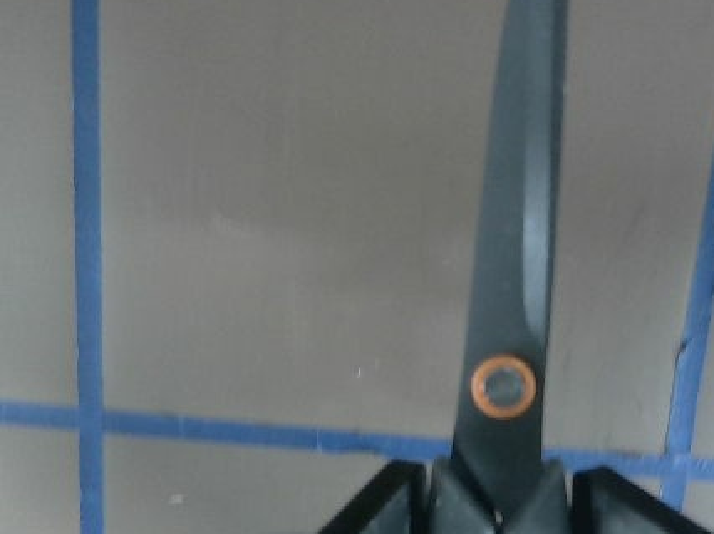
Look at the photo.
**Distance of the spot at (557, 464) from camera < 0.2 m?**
yes

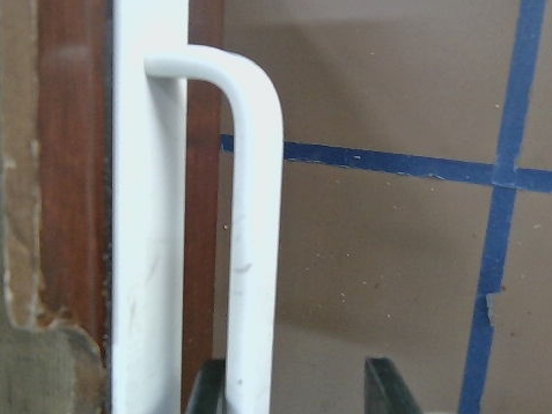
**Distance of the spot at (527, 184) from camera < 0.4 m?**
yes

